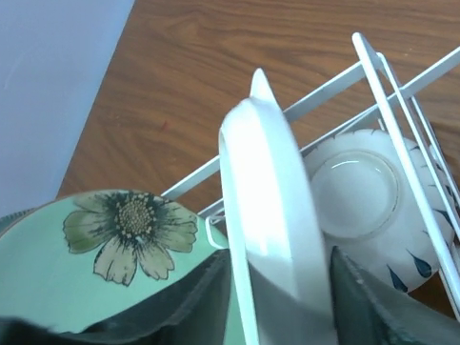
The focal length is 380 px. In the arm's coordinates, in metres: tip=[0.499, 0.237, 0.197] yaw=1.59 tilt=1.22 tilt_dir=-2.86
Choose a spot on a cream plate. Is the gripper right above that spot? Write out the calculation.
Cream plate: pixel (265, 184)
Where the gripper would land: (279, 254)
Gap right in the picture ≈ 0.008 m, ignoring height (the point only appears left of the landing spot because of the viewpoint)
Gap up in the picture ≈ 0.023 m
Picture right, in the arm's axes = (cos(yaw), sin(yaw)) = (cos(1.59), sin(1.59)) = (-0.019, 1.000)
Picture up, in the arm's axes = (-sin(yaw), cos(yaw)) = (-1.000, -0.019)
Move = gap right * picture right + gap up * picture up = 0.008 * (-0.019, 1.000) + 0.023 * (-1.000, -0.019) = (-0.023, 0.008) m
Target = tip + move = (0.499, 0.237) + (-0.023, 0.008) = (0.476, 0.245) m
Length of the move = sqrt((-0.023)^2 + 0.008^2) = 0.024 m
Lined up (within 0.02 m)? 0.024 >= 0.02, so no
